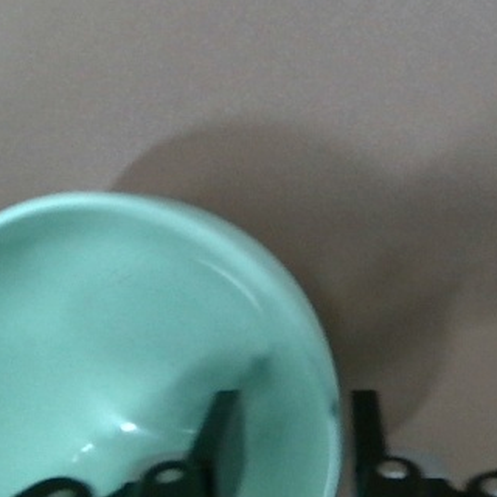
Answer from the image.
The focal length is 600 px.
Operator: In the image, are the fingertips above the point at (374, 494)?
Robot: yes
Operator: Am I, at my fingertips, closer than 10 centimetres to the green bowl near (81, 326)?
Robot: yes
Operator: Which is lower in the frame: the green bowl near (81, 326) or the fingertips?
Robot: the fingertips
